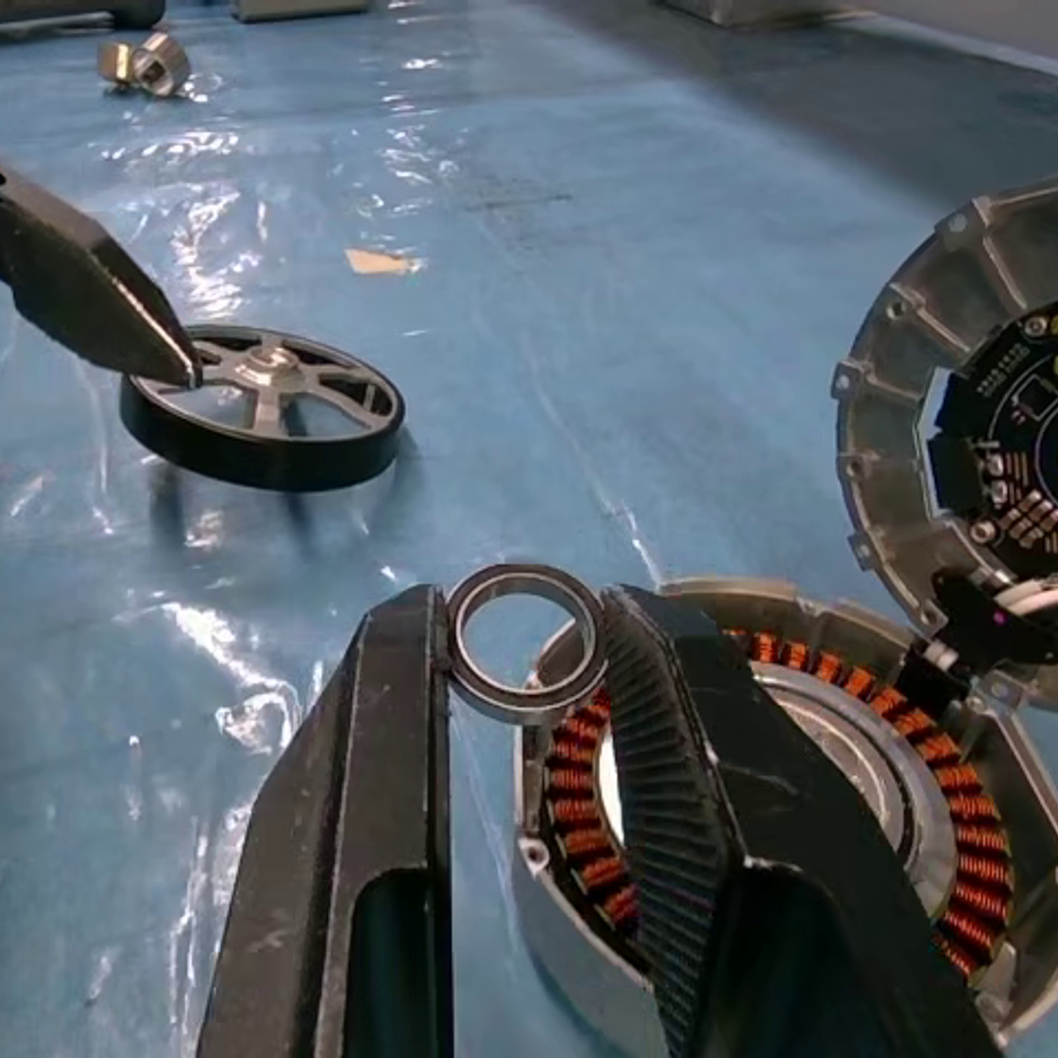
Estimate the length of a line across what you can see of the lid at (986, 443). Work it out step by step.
Real size ≈ 8.3 cm
Opposite edges: (986, 197), (986, 691)
Size in the image = 691 − 197 = 494 px
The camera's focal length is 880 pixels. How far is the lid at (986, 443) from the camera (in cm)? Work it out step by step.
Distance from the camera = focal length × real size ÷ size in the image = 880 × 8.3 ÷ 494 = 14.8 cm
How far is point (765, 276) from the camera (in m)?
0.338
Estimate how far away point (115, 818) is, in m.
0.168
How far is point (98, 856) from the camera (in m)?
0.162
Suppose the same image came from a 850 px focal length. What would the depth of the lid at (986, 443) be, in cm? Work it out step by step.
Distance from the camera = focal length × real size ÷ size in the image = 850 × 8.3 ÷ 494 = 14.3 cm
